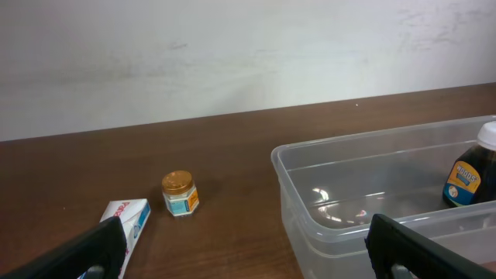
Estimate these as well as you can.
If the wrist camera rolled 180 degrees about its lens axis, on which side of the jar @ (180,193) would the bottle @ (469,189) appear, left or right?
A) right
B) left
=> B
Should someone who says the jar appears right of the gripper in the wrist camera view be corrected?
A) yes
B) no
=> A
